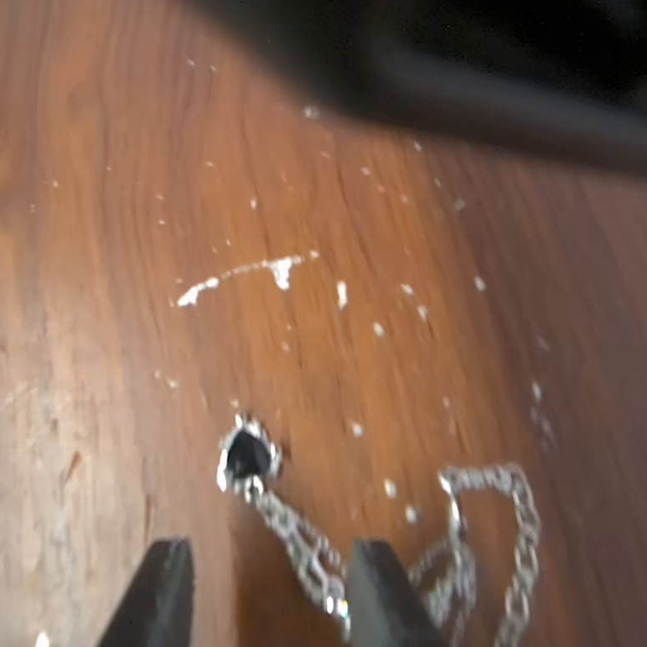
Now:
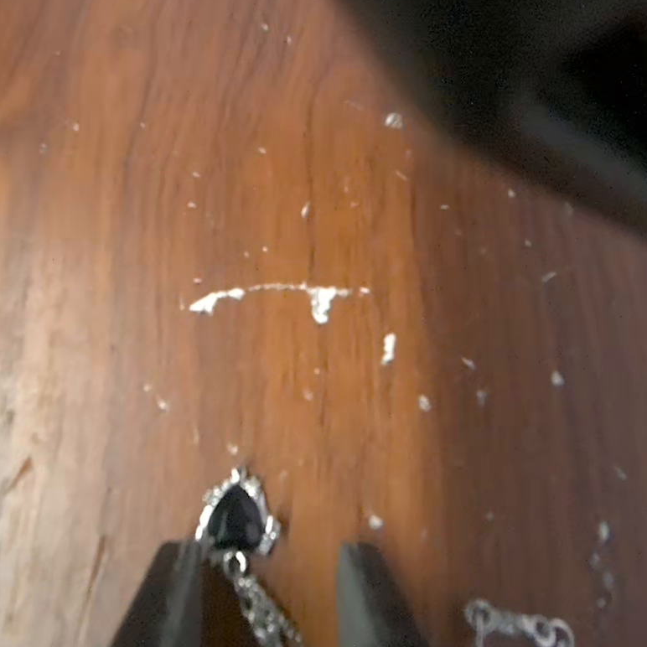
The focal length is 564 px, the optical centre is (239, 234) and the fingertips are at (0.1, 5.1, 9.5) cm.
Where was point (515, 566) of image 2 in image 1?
[471, 433]
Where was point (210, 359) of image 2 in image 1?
[203, 338]
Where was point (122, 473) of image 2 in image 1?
[152, 444]
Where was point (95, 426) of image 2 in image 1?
[123, 413]
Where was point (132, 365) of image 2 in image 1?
[142, 360]
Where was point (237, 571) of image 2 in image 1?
[257, 494]
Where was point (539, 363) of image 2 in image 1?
[463, 274]
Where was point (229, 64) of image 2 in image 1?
[168, 100]
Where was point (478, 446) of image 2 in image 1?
[426, 350]
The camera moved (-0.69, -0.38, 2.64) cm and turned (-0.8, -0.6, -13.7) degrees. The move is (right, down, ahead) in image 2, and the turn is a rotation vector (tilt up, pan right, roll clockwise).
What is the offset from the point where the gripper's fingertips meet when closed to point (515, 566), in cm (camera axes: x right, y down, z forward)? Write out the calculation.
Same point in image 1: (471, 433)
Lens distortion: small
Corrected for the turn = (471, 433) rotated by (0.8, 0.6, 13.7) degrees = (424, 475)
Shift in x = 424 - 515 = -91 px
Pixels from centre = 424 - 239 = 185 px
Depth = (focal length * move right - pixels from centre * move ahead) / shift = (564 * (-0.69) - 185 * 2.64) / (-91) = (-389.16 - 488.4) / (-91) = -877.56 / (-91) = 9.6 cm
Right of the camera: about 4.7 cm
Down from the camera: about 5.3 cm
Offset = (right, down, depth) - fingertips = (4.7, 5.3, 9.6) - (0.1, 5.1, 9.5) = (4.6, 0.2, 0.1) cm
Would the fingertips close on that exact spot? maybe
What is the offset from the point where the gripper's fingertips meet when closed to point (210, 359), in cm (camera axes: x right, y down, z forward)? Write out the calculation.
Same point in image 1: (203, 338)
Lens distortion: small
Corrected for the turn = (203, 338) rotated by (0.8, 0.6, 13.7) degrees = (186, 319)
Shift in y = 319 - 359 = -40 px
Pixels from centre = 319 - 234 = 85 px
Depth = (focal length * move down - pixels from centre * move ahead) / shift = (564 * (-0.38) - 85 * 2.64) / (-40) = (-214.32 - 224.4) / (-40) = -438.72 / (-40) = 11.0 cm
Right of the camera: about -0.6 cm
Down from the camera: about 2.2 cm
Offset = (right, down, depth) - fingertips = (-0.6, 2.2, 11.0) - (0.1, 5.1, 9.5) = (-0.7, -2.9, 1.5) cm
Would the fingertips close on that exact spot? no
